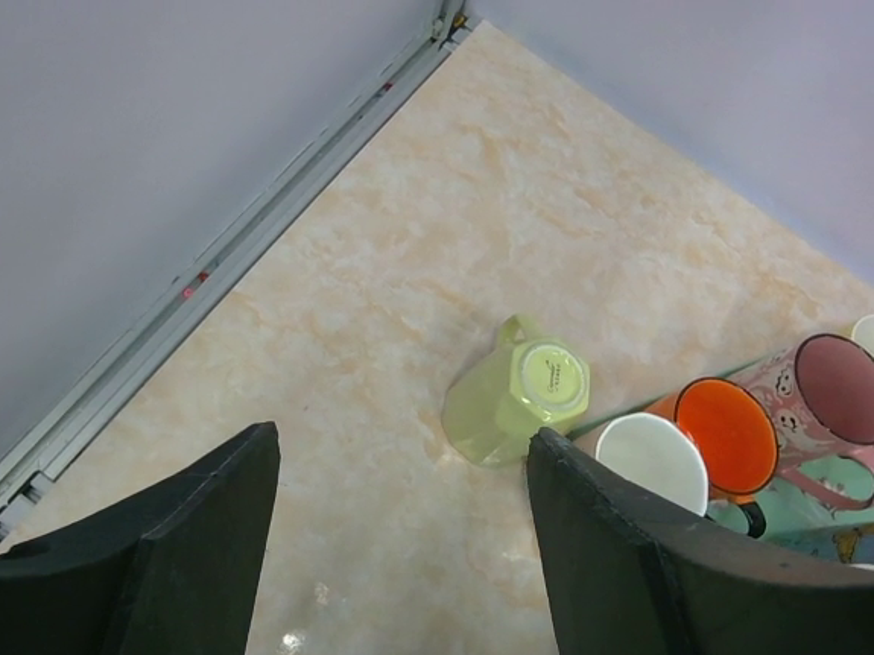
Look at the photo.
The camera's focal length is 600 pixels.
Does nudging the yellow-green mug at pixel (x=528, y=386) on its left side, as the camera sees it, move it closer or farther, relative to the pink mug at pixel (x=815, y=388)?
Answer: closer
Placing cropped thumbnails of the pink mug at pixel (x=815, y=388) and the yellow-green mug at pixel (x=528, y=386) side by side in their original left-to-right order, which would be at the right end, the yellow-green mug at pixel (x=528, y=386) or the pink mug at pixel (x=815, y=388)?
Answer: the pink mug
